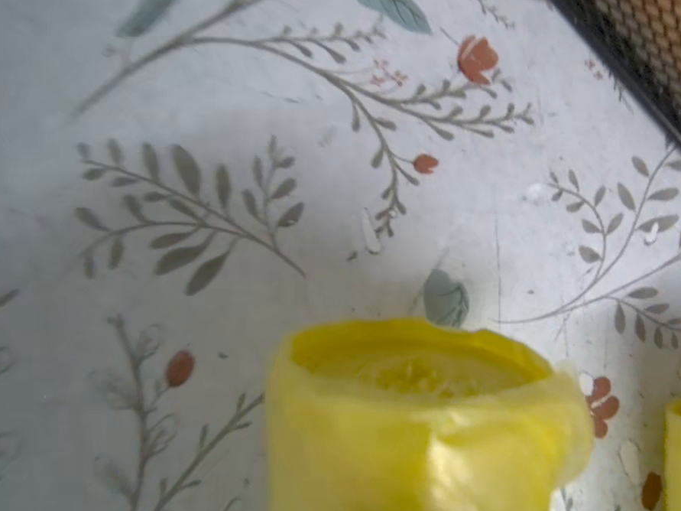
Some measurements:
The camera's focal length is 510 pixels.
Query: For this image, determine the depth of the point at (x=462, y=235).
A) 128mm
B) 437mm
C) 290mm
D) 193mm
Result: A
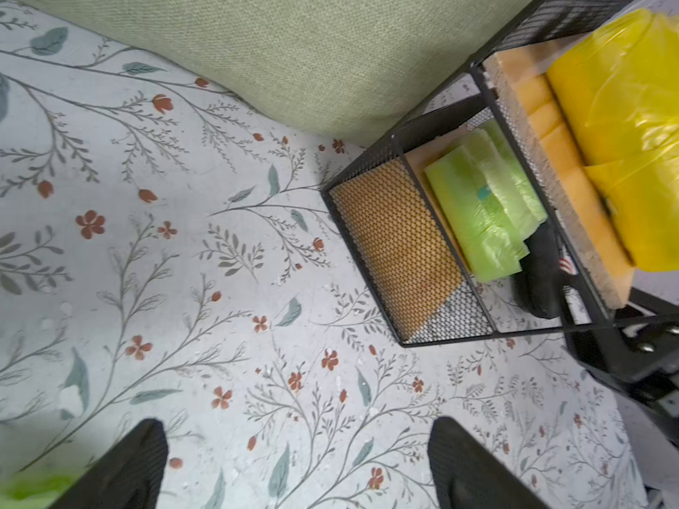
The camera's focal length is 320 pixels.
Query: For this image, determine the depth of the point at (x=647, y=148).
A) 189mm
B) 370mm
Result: A
